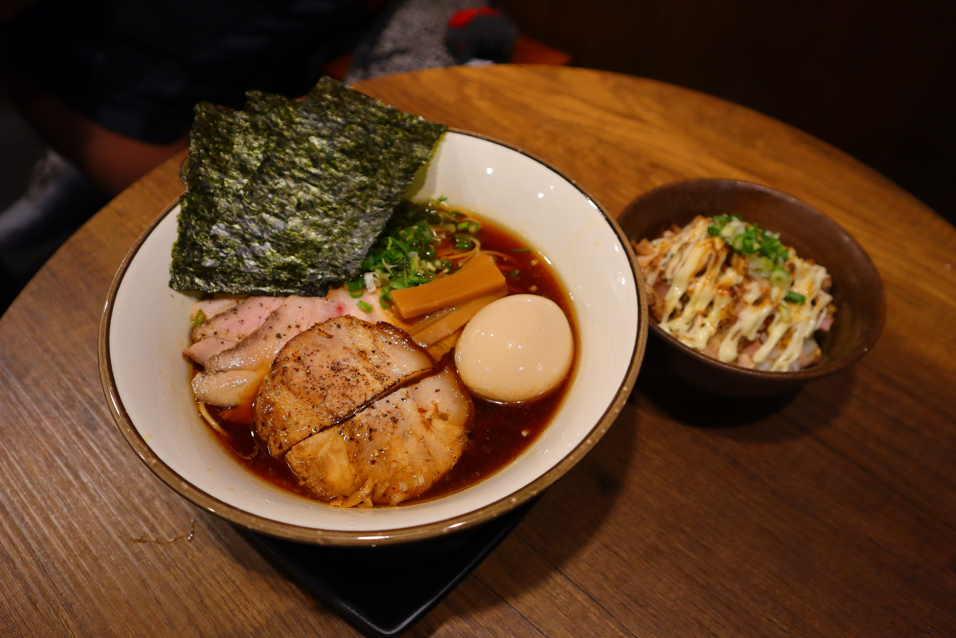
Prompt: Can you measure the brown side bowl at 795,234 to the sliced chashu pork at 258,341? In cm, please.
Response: 25.4 centimetres

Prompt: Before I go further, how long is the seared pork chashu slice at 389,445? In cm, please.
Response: 7.0 centimetres

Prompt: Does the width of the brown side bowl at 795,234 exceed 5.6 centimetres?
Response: yes

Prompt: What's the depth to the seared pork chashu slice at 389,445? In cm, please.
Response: 26.0 centimetres

